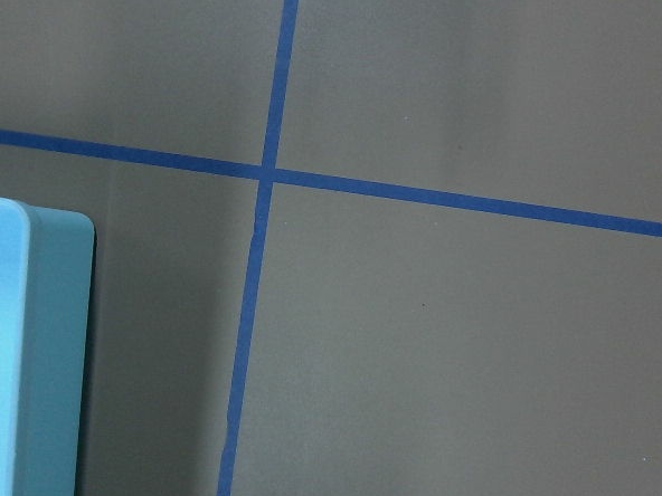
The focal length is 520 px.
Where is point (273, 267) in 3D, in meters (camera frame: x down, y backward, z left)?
(0.014, -0.379, 0.042)

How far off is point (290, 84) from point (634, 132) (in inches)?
10.06

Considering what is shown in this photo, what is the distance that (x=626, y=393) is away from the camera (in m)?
0.397

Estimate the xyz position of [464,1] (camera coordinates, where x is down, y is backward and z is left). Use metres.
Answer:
(-0.177, -0.371, -0.096)

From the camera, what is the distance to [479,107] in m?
0.377

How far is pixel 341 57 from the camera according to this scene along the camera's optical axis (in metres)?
0.371

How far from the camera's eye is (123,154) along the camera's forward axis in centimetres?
36.9

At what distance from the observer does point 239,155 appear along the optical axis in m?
0.372

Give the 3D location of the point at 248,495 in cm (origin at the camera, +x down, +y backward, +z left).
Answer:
(18.8, -39.0, 6.2)

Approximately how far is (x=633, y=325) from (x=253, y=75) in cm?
33.9

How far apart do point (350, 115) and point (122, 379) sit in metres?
0.257

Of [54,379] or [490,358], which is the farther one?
[490,358]

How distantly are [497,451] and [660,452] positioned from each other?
0.128m

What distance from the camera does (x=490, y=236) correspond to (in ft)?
1.259

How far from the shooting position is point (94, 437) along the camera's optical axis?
382 mm

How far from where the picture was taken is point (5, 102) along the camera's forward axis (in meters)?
0.363

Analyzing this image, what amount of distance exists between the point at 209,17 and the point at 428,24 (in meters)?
0.157

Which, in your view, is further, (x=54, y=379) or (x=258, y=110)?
(x=258, y=110)

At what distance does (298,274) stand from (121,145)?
158 mm

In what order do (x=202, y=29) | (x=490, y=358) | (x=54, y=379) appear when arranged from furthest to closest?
(x=490, y=358)
(x=202, y=29)
(x=54, y=379)

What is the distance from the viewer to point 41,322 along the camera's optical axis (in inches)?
11.51

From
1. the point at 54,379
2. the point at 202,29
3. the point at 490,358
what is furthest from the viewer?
the point at 490,358
